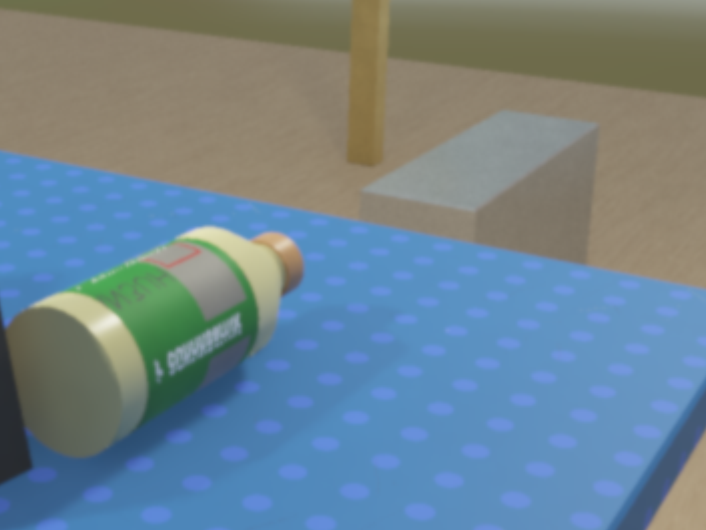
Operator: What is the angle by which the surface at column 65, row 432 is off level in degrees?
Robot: 90°
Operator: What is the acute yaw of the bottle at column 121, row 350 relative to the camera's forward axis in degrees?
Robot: 28°
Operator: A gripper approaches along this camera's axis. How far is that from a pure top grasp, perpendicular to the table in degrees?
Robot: 69°
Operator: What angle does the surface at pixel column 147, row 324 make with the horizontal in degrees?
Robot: 48°
